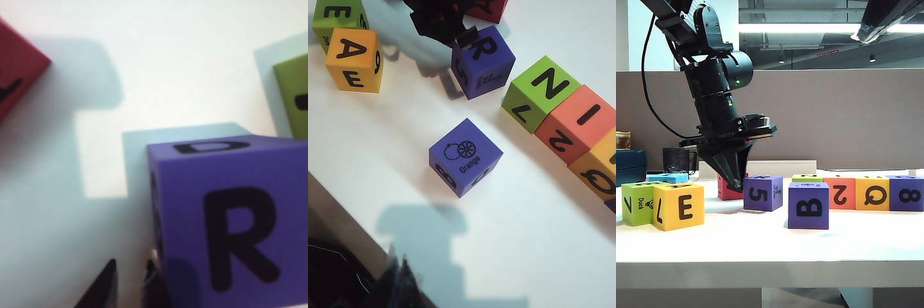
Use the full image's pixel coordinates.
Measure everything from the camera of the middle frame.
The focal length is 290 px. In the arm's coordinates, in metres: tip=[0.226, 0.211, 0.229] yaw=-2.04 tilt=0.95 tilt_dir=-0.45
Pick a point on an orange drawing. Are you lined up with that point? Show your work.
Orange drawing: pixel (464, 154)
Going straight down, the gripper lands at: (422, 273)
Error right in the picture ≈ 0.040 m
Error up in the picture ≈ 0.107 m
Picture right, in the arm's axes = (cos(yaw), sin(yaw)) = (cos(-2.04), sin(-2.04)) = (-0.452, -0.892)
Picture up, in the arm's axes = (-sin(yaw), cos(yaw)) = (0.892, -0.452)
Move = error right × picture right + error up × picture up = 0.040 × (-0.452, -0.892) + 0.107 × (0.892, -0.452) = (0.077, -0.084) m
Target = tip + move = (0.226, 0.211) + (0.077, -0.084) = (0.303, 0.127) m
Distance to move = √(0.077² + (-0.084)²) = 0.114 m
Lined up (within 0.02 m)? 0.114 ≥ 0.02, so no
